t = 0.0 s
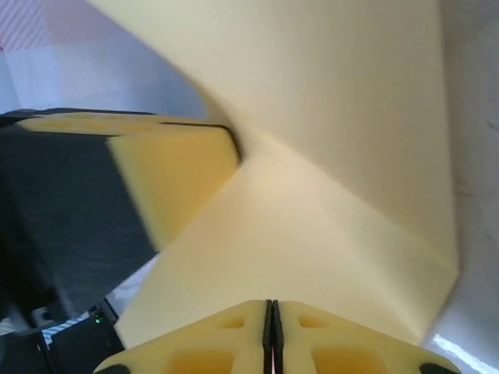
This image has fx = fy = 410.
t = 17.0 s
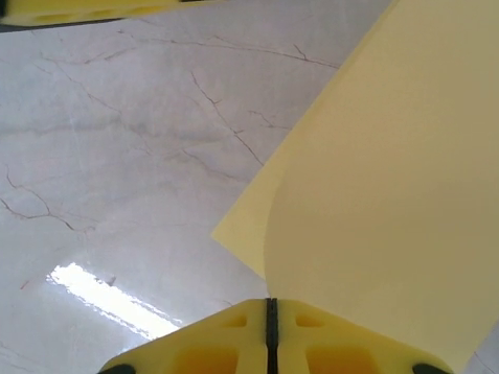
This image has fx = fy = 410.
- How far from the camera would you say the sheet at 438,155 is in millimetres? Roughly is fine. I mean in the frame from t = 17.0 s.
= 150
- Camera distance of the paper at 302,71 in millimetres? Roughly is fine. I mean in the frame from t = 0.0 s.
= 99
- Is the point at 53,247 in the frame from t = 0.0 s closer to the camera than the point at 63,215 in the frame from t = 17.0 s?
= Yes.
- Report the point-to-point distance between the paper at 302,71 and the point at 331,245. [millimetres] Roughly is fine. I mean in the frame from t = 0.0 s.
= 47
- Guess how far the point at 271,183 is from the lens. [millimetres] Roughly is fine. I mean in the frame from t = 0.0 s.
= 128
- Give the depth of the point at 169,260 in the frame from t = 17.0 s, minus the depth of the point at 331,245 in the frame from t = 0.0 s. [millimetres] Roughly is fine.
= 50
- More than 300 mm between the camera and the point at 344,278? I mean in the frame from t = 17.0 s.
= No.
